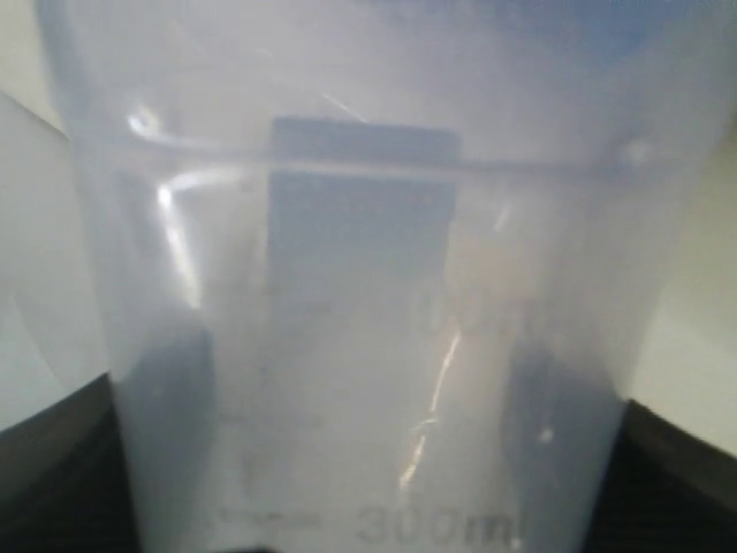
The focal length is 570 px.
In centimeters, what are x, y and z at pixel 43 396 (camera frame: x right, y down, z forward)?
(-21.6, 9.7, 38.2)

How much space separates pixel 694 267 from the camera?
0.515 ft

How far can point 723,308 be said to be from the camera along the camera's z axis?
6.47 inches

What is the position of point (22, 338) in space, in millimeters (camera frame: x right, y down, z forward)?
(-237, 60, 394)

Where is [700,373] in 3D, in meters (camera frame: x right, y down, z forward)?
(0.117, 0.043, 0.201)

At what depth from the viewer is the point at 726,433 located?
22.5 centimetres

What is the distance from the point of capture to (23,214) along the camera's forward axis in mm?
429

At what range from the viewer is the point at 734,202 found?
133 mm

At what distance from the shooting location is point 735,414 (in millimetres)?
209

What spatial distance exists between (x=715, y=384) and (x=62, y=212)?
0.431m

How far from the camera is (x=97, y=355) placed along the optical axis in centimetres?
39.8

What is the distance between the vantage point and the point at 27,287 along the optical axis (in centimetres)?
40.8

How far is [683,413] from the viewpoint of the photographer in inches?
9.14
